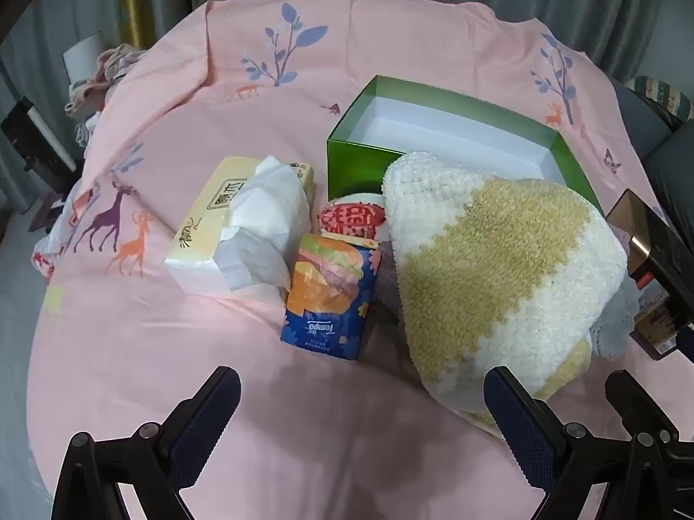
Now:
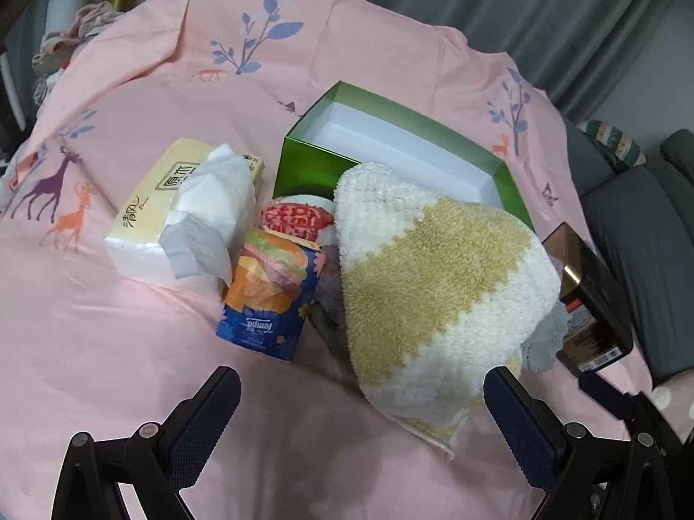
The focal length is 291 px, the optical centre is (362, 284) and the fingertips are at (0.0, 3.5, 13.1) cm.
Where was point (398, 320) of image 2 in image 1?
[456, 312]
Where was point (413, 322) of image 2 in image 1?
[472, 314]
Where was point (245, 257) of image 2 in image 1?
[301, 263]
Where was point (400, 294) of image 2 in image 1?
[456, 285]
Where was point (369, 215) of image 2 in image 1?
[419, 207]
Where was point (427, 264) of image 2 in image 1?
[482, 250]
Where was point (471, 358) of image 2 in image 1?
[535, 348]
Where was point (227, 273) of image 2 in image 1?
[285, 280]
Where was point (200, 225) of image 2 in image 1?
[253, 237]
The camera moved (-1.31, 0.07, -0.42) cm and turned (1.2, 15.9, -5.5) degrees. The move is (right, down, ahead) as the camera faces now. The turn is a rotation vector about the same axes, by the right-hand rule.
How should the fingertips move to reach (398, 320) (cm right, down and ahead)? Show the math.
Same point in image 1: (456, 312)
Lens distortion: too large to triangulate
Estimated depth ≈ 14.3 cm
Right of the camera = (x - centre x) * depth / focal length = (398 - 362) * 14.3 / 291 = 1.8 cm
Down from the camera = (y - centre y) * depth / focal length = (320 - 284) * 14.3 / 291 = 1.8 cm
Offset = (right, down, depth) - fingertips = (1.8, 1.8, 14.3) - (0.0, 3.5, 13.1) = (1.8, -1.7, 1.2) cm
Between the fingers? no
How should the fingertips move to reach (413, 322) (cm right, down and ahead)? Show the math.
Same point in image 1: (472, 314)
Lens distortion: too large to triangulate
Estimated depth ≈ 14.3 cm
Right of the camera = (x - centre x) * depth / focal length = (413 - 362) * 14.3 / 291 = 2.5 cm
Down from the camera = (y - centre y) * depth / focal length = (322 - 284) * 14.3 / 291 = 1.9 cm
Offset = (right, down, depth) - fingertips = (2.5, 1.9, 14.3) - (0.0, 3.5, 13.1) = (2.5, -1.6, 1.2) cm
Between the fingers? no
